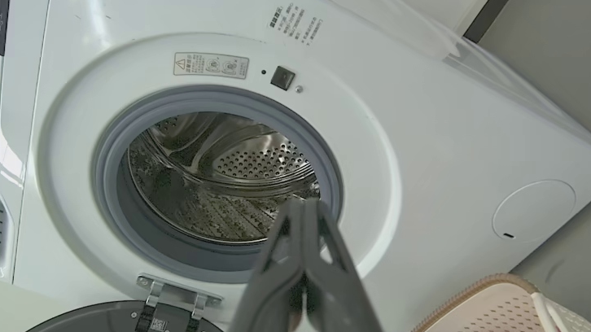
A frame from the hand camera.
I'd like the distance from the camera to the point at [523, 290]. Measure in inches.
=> Close to 18.9 inches.
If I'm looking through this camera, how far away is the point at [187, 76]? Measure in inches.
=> Looks like 18.0 inches.
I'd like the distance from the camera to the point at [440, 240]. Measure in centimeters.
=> Looks like 57.2 centimeters.
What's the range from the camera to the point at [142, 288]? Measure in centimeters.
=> Close to 65.3 centimeters.
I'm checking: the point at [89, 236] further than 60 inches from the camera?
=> no
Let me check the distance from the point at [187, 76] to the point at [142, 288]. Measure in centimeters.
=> It's about 38.3 centimeters.
